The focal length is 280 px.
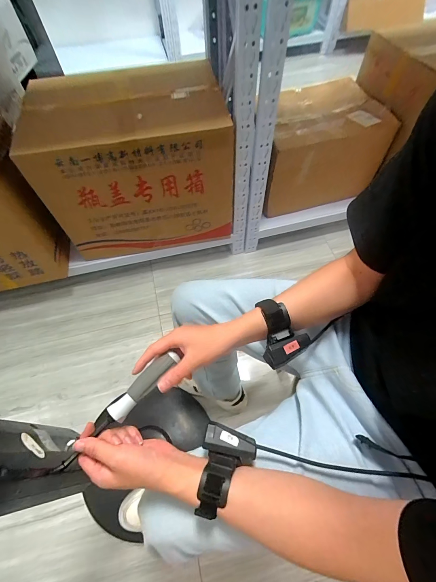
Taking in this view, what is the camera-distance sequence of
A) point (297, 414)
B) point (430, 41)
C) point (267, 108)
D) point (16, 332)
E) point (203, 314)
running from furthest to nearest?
1. point (16, 332)
2. point (430, 41)
3. point (267, 108)
4. point (203, 314)
5. point (297, 414)

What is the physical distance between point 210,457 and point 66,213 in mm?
859

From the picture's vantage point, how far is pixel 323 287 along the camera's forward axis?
414 mm

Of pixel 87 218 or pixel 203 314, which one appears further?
pixel 87 218

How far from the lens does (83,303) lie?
47.43 inches

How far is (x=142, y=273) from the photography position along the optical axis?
48.79 inches

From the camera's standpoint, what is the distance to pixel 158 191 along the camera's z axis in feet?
2.903

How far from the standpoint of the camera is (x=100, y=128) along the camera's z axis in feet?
3.554

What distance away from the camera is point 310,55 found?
1978 mm

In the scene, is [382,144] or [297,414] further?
[382,144]

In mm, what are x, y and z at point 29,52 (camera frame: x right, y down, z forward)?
(-715, -907, 1069)

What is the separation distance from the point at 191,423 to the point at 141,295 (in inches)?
21.63

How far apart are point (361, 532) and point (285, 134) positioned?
1000mm

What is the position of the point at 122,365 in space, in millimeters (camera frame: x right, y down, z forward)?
(-360, 279, 1059)

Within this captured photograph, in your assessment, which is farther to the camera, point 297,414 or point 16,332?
point 16,332

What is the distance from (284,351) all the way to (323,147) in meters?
0.831

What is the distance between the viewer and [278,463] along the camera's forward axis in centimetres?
37.7

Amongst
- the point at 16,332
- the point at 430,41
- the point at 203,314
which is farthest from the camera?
the point at 16,332

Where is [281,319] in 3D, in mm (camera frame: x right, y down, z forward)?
(91, 40, 403)

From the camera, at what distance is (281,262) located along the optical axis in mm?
1248

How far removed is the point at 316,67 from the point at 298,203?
5.501ft

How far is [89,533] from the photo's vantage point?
81.4 cm

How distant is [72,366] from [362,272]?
1062mm
